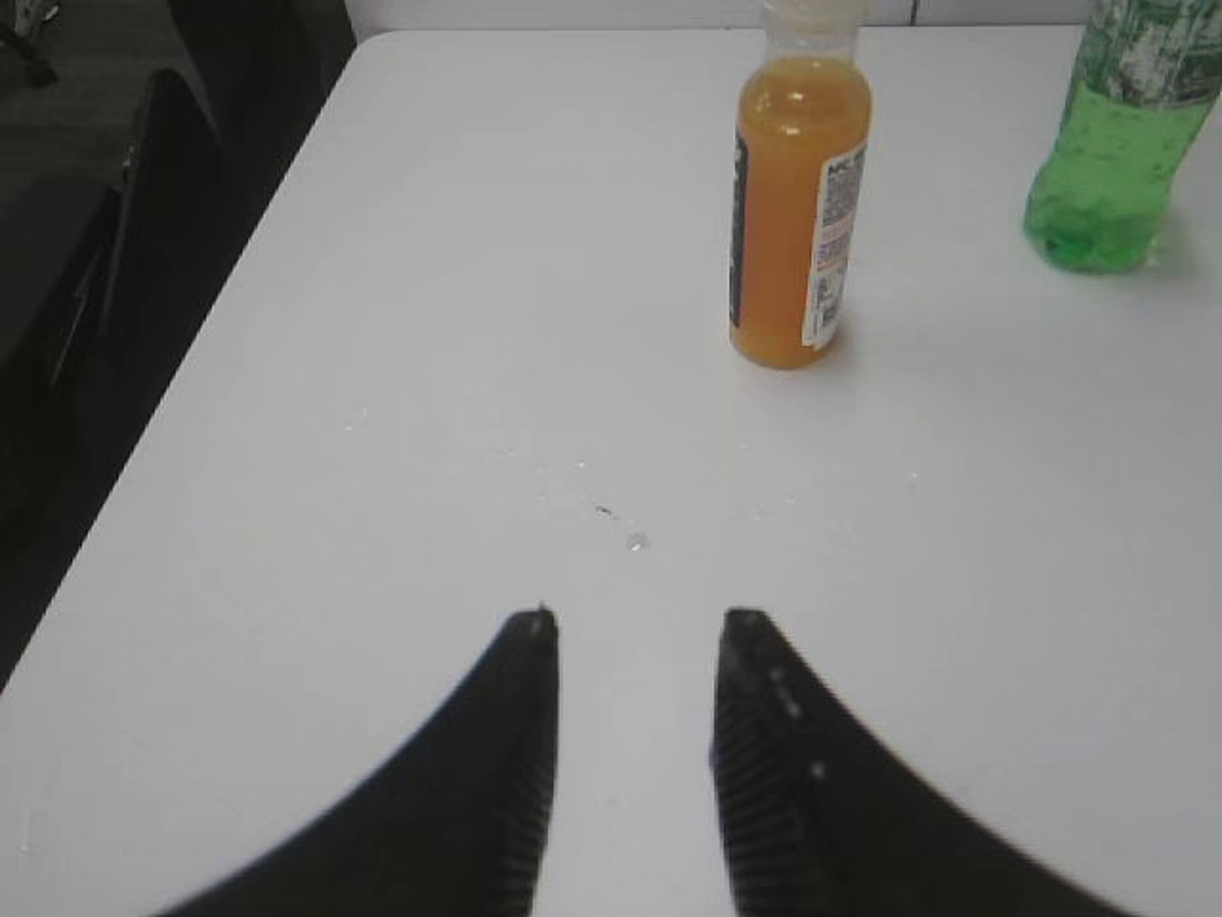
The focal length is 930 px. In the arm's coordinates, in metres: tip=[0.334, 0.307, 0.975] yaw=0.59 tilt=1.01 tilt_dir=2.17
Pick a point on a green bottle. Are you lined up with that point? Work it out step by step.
Green bottle: at (1148, 71)
Where the gripper would land, going straight down: below the image
Offset right in the image ≈ 0.211 m
Offset up in the image ≈ 0.306 m
Image right, in the arm's axes = (cos(yaw), sin(yaw)) = (cos(0.59), sin(0.59)) = (0.831, 0.556)
Image up, in the arm's axes = (-sin(yaw), cos(yaw)) = (-0.556, 0.831)
Move = offset right * image right + offset up * image up = 0.211 * (0.831, 0.556) + 0.306 * (-0.556, 0.831) = (0.005, 0.372) m
New position = tip + move = (0.334, 0.307) + (0.005, 0.372) = (0.339, 0.679) m
Distance to move = sqrt(0.005^2 + 0.372^2) = 0.372 m
Lined up (within 0.02 m)? 0.372 >= 0.02, so no
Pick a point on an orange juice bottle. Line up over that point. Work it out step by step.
Orange juice bottle: at (804, 106)
Where the gripper would land, going straight down: below the image
Offset right in the image ≈ 0.063 m
Offset up in the image ≈ 0.255 m
Image right, in the arm's axes = (cos(yaw), sin(yaw)) = (cos(0.59), sin(0.59)) = (0.831, 0.556)
Image up, in the arm's axes = (-sin(yaw), cos(yaw)) = (-0.556, 0.831)
Move = offset right * image right + offset up * image up = 0.063 * (0.831, 0.556) + 0.255 * (-0.556, 0.831) = (-0.089, 0.247) m
New position = tip + move = (0.334, 0.307) + (-0.089, 0.247) = (0.245, 0.554) m
Distance to move = sqrt((-0.089)^2 + 0.247^2) = 0.263 m
Lined up before the move (within 0.02 m)? 0.263 >= 0.02, so no
